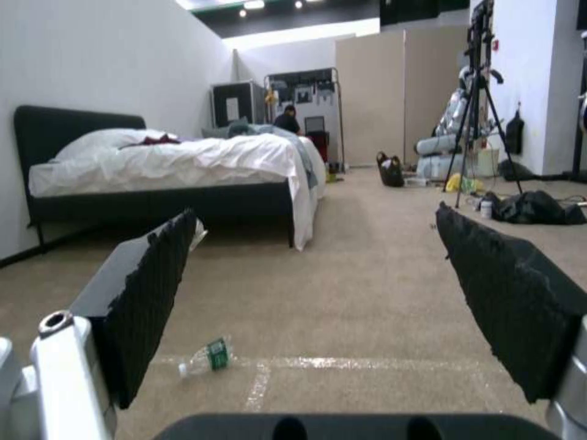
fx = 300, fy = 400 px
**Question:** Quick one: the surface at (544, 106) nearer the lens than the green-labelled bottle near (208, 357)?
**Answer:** no

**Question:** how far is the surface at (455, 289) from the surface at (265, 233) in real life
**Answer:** 1.36 m

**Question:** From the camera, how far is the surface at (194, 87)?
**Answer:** 5.06 m

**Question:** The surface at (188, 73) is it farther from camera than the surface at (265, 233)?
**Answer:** yes

